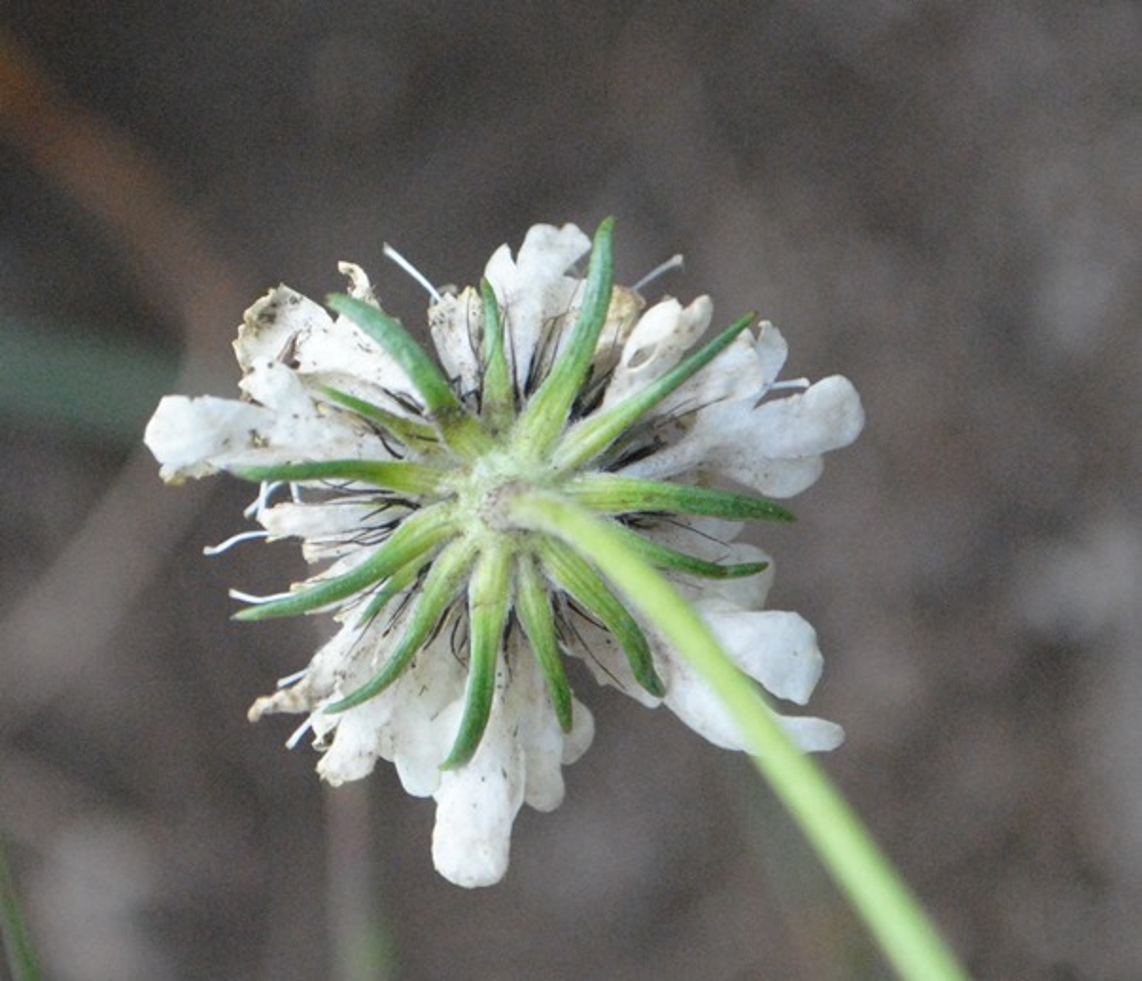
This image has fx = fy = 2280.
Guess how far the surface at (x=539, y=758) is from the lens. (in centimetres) 11 centimetres
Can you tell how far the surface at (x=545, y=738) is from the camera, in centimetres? 11 centimetres
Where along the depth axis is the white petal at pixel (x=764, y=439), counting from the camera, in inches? 4 inches
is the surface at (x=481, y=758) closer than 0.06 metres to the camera No
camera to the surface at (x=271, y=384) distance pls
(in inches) 4 inches
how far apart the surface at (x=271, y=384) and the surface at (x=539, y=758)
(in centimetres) 2 centimetres
